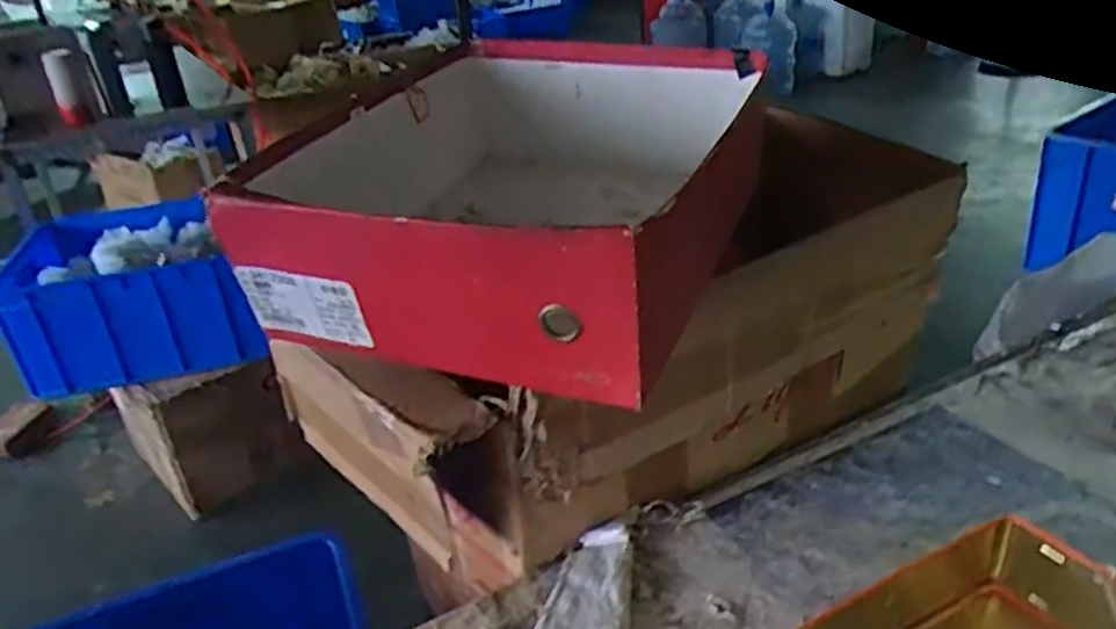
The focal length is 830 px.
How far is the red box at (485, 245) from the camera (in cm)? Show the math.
Endpoints: (204, 195), (740, 220)
Real size ~ 38.7 cm
Size in pixels = sqrt((740 - 204)**2 + (220 - 195)**2) = 537 px
Depth = focal length * real size / size in pixels = 830 * 38.7 / 537 = 59.8 cm
